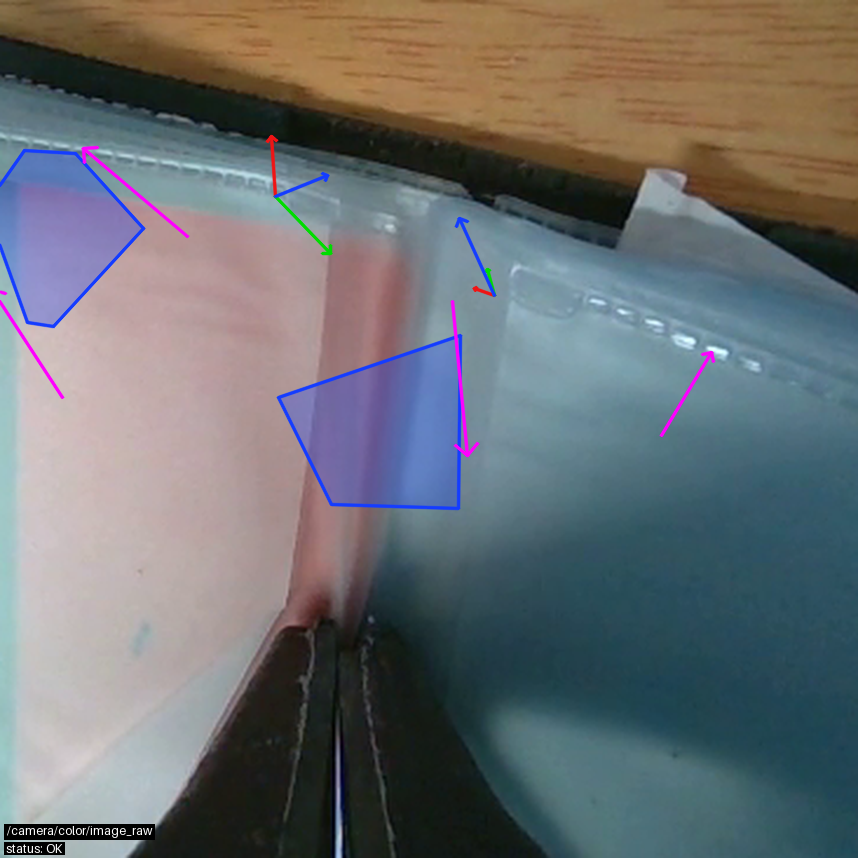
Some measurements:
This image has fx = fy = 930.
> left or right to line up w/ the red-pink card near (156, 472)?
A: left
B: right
A: left
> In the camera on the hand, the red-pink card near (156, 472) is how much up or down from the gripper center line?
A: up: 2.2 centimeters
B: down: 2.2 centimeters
A: up: 2.2 centimeters
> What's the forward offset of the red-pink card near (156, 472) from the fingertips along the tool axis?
0.5 centimeters
